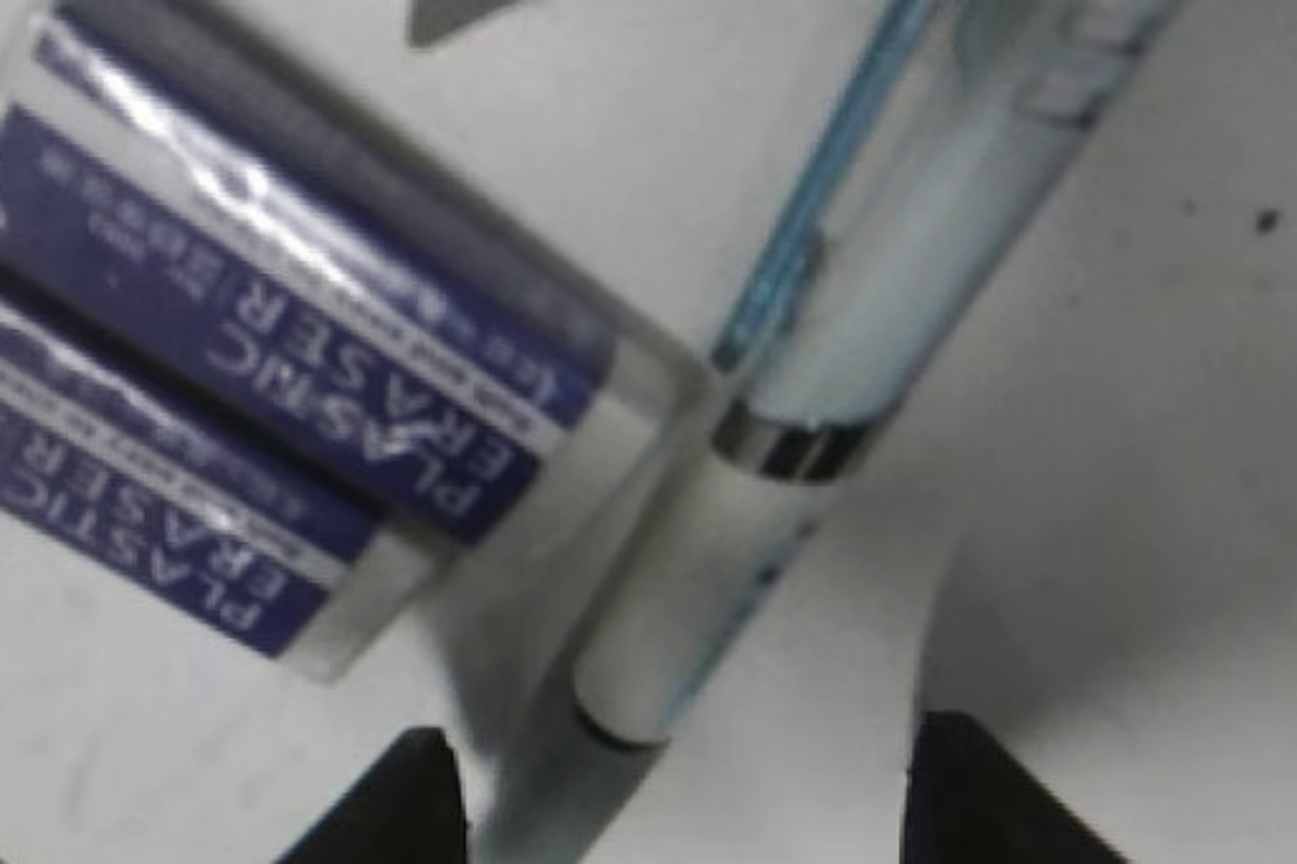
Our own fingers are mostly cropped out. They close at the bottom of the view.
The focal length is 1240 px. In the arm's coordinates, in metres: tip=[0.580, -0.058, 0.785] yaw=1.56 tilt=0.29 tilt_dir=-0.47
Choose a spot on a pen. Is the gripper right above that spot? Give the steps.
Pen: pixel (872, 333)
Spot straight below the gripper: (692, 775)
Offset right in the image ≈ 0.013 m
Offset up in the image ≈ 0.051 m
Image right, in the arm's axes = (cos(yaw), sin(yaw)) = (cos(1.56), sin(1.56)) = (0.011, 1.000)
Image up, in the arm's axes = (-sin(yaw), cos(yaw)) = (-1.000, 0.011)
Move = offset right × image right + offset up × image up = 0.013 × (0.011, 1.000) + 0.051 × (-1.000, 0.011) = (-0.051, 0.014) m
Goal = tip + move = (0.580, -0.058) + (-0.051, 0.014) = (0.529, -0.044) m
Distance to move = √((-0.051)² + 0.014²) = 0.053 m
Lined up (within 0.02 m)? 0.053 ≥ 0.02, so no
